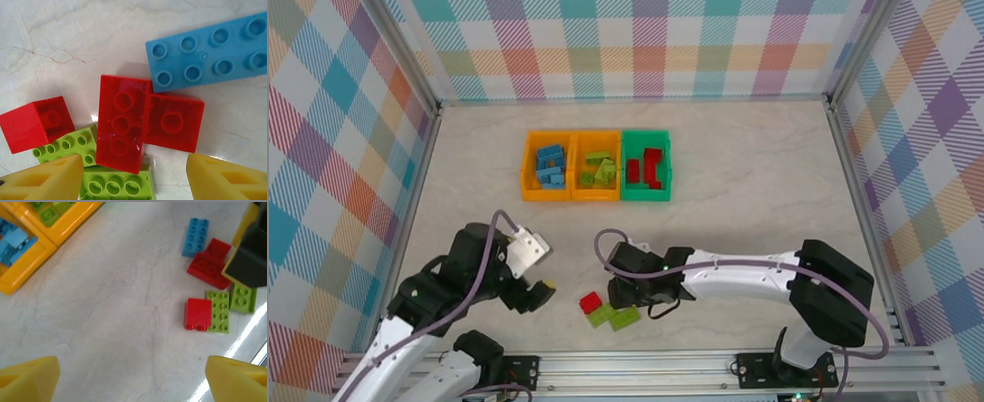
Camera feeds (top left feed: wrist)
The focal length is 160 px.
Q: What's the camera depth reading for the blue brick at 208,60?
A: ~0.090 m
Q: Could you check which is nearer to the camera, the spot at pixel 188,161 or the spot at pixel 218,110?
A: The spot at pixel 188,161
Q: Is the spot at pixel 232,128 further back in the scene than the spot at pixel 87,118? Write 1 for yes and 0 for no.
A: 0
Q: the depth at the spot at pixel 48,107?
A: ~0.124 m
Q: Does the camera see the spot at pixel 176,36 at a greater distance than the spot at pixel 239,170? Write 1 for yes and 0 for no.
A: 1
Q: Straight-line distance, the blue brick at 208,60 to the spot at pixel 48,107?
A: ~0.114 m
